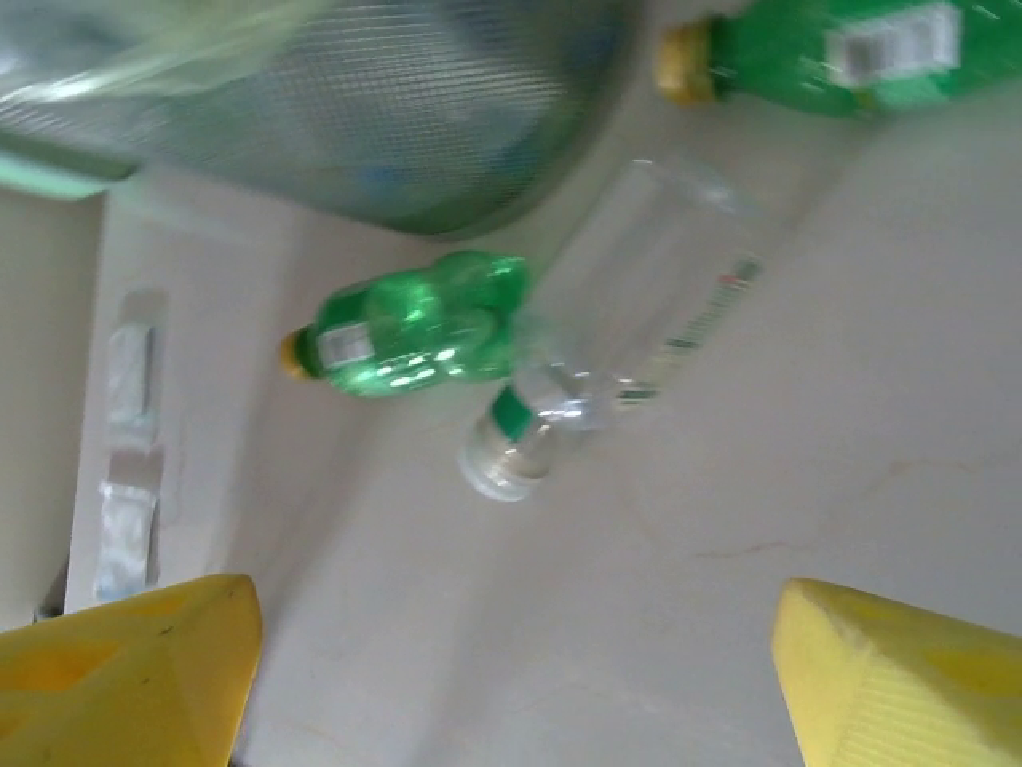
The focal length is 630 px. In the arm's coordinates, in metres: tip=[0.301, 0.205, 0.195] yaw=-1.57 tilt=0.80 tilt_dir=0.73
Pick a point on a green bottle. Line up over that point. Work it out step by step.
Green bottle: at (406, 331)
Spot straight below the gripper: (783, 509)
Error right in the image ≈ -0.151 m
Error up in the image ≈ 0.076 m
Image right, in the arm's axes = (cos(yaw), sin(yaw)) = (cos(-1.57), sin(-1.57)) = (0.001, -1.000)
Image up, in the arm's axes = (-sin(yaw), cos(yaw)) = (1.000, 0.001)
Move = error right * image right + error up * image up = -0.151 * (0.001, -1.000) + 0.076 * (1.000, 0.001) = (0.076, 0.151) m
Target = tip + move = (0.301, 0.205) + (0.076, 0.151) = (0.377, 0.356) m
Distance to move = sqrt(0.076^2 + 0.151^2) = 0.169 m
Lined up before moving (within 0.02 m)? 0.169 >= 0.02, so no
